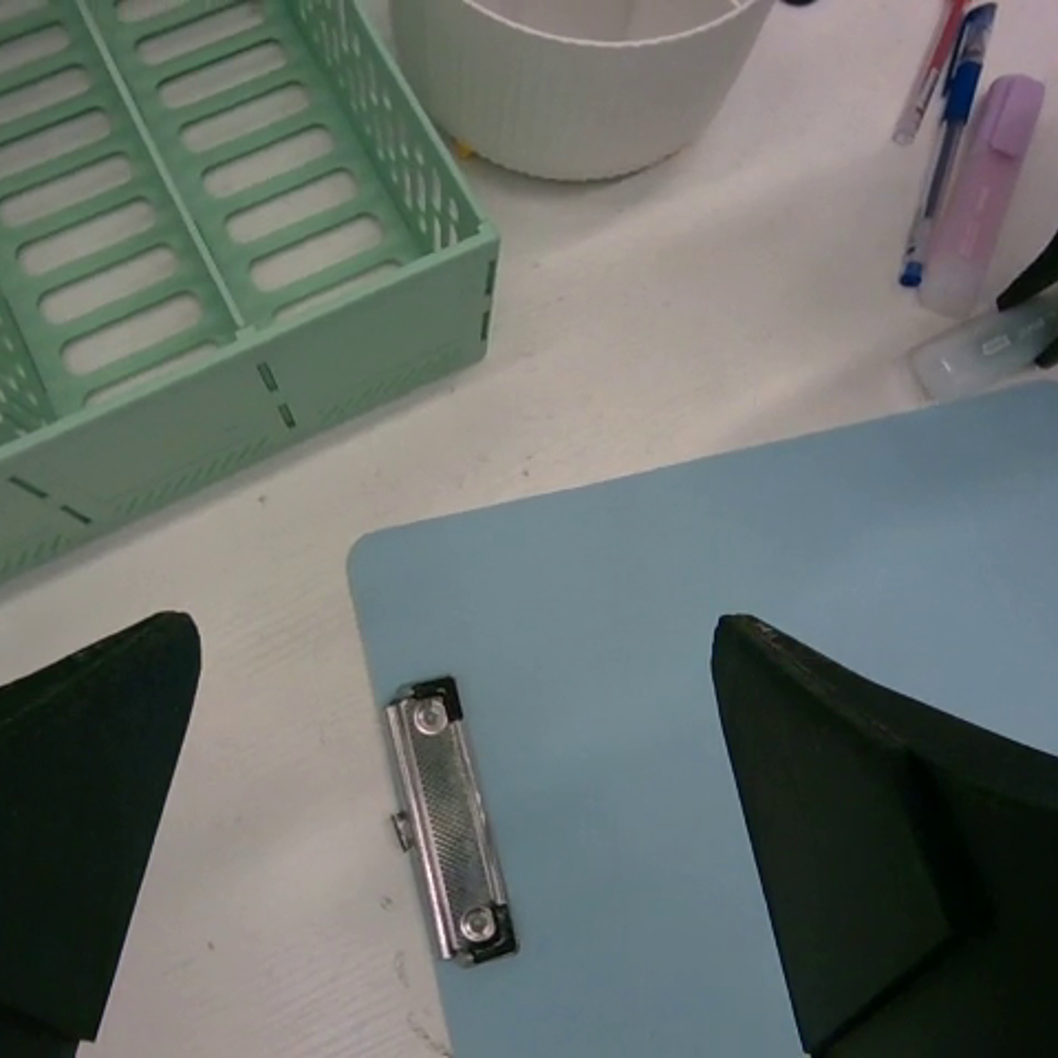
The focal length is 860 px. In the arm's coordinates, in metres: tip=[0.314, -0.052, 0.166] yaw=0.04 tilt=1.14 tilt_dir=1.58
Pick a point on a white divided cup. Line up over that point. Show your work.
White divided cup: at (565, 89)
Going straight down, the gripper lands at: (448, 702)
Offset right in the picture ~ 0.039 m
Offset up in the picture ~ 0.201 m
Picture right, in the arm's axes = (cos(yaw), sin(yaw)) = (cos(0.04), sin(0.04)) = (0.999, 0.040)
Picture up, in the arm's axes = (-sin(yaw), cos(yaw)) = (-0.040, 0.999)
Move = offset right * picture right + offset up * picture up = 0.039 * (0.999, 0.040) + 0.201 * (-0.040, 0.999) = (0.031, 0.202) m
New position = tip + move = (0.314, -0.052) + (0.031, 0.202) = (0.345, 0.150) m
Length of the move = sqrt(0.031**2 + 0.202**2) = 0.204 m
Lined up to begin with (within 0.02 m)? 0.204 >= 0.02, so no
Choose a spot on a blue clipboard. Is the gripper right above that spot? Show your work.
Blue clipboard: at (944, 549)
Going straight down, the gripper lands at: (448, 702)
Offset right in the picture ~ 0.196 m
Offset up in the picture ~ 0.058 m
Picture right, in the arm's axes = (cos(yaw), sin(yaw)) = (cos(0.04), sin(0.04)) = (0.999, 0.040)
Picture up, in the arm's axes = (-sin(yaw), cos(yaw)) = (-0.040, 0.999)
Move = offset right * picture right + offset up * picture up = 0.196 * (0.999, 0.040) + 0.058 * (-0.040, 0.999) = (0.193, 0.066) m
New position = tip + move = (0.314, -0.052) + (0.193, 0.066) = (0.507, 0.014) m
Length of the move = sqrt(0.193**2 + 0.066**2) = 0.204 m
Lined up (within 0.02 m)? 0.204 >= 0.02, so no
